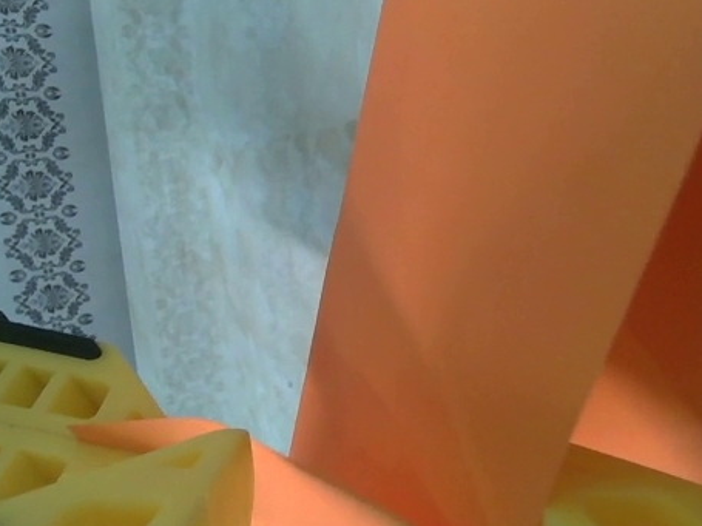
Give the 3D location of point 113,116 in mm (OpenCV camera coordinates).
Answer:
(-208, -128, 529)

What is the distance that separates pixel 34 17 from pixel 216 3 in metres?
0.413

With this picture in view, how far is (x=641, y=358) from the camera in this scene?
0.310ft

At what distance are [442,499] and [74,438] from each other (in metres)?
0.078

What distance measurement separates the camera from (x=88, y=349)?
0.466 feet

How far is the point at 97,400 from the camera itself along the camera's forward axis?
133 mm

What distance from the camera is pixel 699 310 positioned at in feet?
0.280

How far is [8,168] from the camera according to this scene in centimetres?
58.4

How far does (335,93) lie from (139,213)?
35.6 centimetres

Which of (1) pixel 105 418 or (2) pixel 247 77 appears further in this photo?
(2) pixel 247 77

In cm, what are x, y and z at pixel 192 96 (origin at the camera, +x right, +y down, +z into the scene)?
(-8.0, -8.4, 30.3)

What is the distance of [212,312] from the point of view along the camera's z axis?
13.32 inches

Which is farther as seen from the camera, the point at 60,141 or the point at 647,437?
the point at 60,141

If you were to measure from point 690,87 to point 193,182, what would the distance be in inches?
11.81

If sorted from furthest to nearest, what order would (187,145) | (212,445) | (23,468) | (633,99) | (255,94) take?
1. (187,145)
2. (255,94)
3. (23,468)
4. (212,445)
5. (633,99)

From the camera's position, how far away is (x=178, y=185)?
360mm

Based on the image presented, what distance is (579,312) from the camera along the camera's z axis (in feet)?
0.196

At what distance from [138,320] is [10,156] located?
199 millimetres

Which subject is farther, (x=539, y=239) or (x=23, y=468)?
(x=23, y=468)

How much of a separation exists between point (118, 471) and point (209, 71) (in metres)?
0.229

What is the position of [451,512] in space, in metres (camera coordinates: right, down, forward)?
(0.013, 0.033, 0.082)

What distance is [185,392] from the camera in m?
0.440

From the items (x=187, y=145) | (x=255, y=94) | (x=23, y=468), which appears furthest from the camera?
(x=187, y=145)
